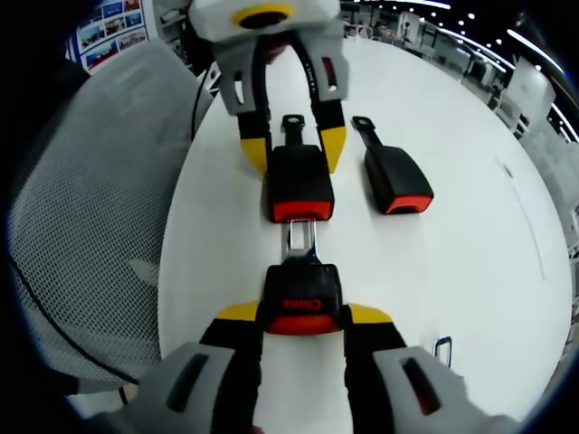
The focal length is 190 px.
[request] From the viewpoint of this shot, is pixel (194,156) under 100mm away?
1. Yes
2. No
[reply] 2
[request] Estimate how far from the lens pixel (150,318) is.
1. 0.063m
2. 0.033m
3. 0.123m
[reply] 3
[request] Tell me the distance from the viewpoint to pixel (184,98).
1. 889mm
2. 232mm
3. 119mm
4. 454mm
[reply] 2
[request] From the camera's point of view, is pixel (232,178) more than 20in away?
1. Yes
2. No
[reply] 2
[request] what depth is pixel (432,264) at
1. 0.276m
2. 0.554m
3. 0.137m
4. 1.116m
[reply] 3
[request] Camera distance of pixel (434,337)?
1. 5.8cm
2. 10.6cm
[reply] 2
